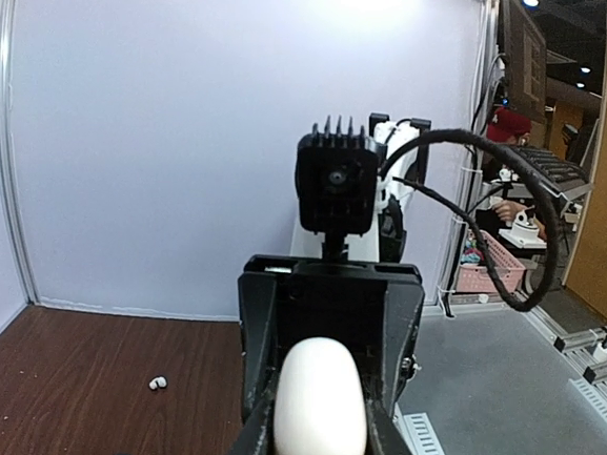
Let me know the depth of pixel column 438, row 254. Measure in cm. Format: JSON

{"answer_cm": 75.4}

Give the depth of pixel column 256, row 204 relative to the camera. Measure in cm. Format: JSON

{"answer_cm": 68.6}

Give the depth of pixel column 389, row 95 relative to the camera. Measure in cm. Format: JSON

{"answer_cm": 63.2}

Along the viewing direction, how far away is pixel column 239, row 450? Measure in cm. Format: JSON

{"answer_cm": 6.6}

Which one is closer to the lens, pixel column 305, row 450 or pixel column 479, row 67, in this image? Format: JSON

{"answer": "pixel column 305, row 450"}

